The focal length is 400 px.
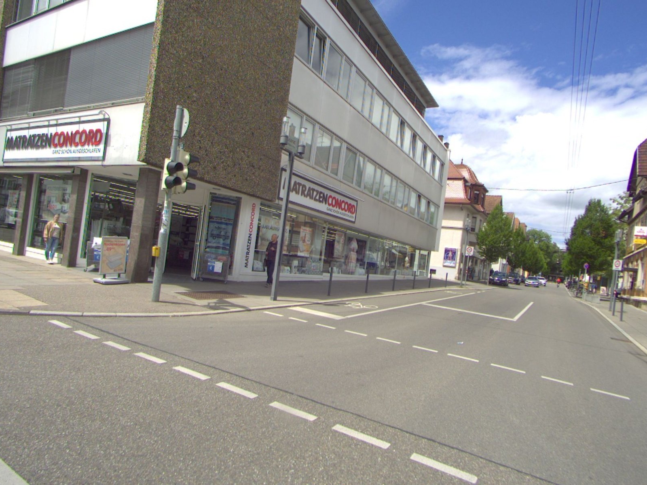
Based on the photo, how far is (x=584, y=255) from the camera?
35299 millimetres

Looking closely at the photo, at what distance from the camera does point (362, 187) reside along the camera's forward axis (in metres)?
19.9

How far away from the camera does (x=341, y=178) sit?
18.0 m

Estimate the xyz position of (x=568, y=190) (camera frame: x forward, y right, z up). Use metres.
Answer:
(30.02, 18.29, 3.71)

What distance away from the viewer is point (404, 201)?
992 inches

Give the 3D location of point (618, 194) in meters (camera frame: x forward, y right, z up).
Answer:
(41.56, 30.51, 4.73)

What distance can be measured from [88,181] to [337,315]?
8.55 meters

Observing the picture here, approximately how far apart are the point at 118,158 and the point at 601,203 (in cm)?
3972

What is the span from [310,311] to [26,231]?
10.7 metres

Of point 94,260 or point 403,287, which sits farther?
point 403,287

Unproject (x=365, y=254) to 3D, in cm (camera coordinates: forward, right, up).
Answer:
(2436, 256, -70)

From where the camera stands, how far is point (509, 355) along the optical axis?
757cm

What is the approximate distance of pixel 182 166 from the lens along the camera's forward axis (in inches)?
316

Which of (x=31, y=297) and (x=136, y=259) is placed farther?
(x=136, y=259)

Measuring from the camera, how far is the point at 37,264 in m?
11.8

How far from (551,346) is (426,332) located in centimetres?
297

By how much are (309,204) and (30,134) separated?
9.59m

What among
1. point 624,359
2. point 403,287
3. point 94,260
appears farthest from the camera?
point 403,287

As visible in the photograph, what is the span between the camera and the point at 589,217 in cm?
3574

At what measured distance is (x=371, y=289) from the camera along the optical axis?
57.1ft

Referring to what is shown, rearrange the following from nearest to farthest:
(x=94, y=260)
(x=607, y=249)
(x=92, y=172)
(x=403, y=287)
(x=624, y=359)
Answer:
(x=624, y=359) < (x=94, y=260) < (x=92, y=172) < (x=403, y=287) < (x=607, y=249)

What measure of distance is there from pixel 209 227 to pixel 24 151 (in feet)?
21.3

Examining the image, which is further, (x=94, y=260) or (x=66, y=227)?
(x=66, y=227)
